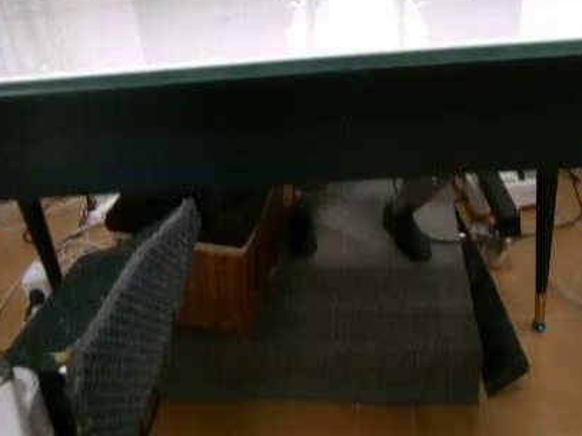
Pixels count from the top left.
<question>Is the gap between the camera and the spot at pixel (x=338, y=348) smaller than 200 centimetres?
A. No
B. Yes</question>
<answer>B</answer>
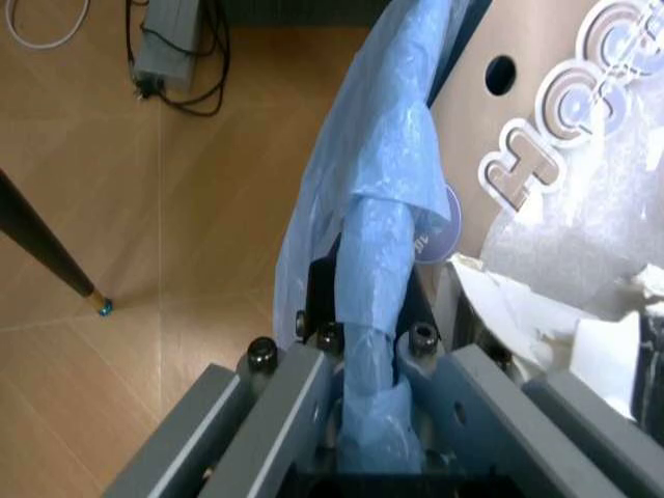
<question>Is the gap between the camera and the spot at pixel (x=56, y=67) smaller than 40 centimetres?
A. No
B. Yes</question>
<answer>A</answer>
